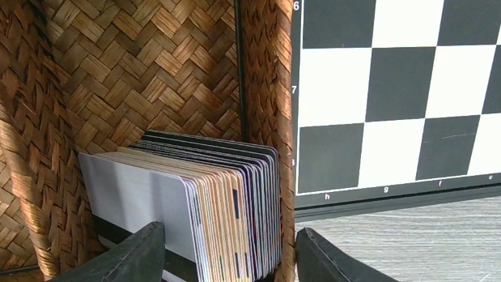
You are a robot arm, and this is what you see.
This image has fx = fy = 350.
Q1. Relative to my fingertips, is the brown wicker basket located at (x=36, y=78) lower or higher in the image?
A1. Higher.

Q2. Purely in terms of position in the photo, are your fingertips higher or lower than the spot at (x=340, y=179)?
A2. Lower.

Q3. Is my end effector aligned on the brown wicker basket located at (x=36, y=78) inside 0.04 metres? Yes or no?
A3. No.

